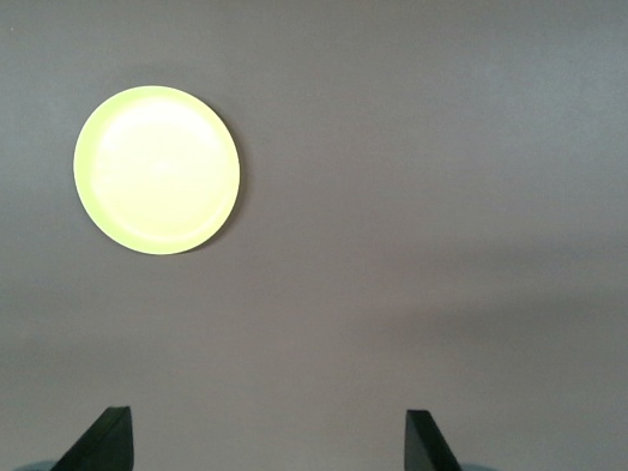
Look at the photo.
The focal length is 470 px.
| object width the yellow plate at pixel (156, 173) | 0.18 m. |
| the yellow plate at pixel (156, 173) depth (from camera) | 0.53 m. |
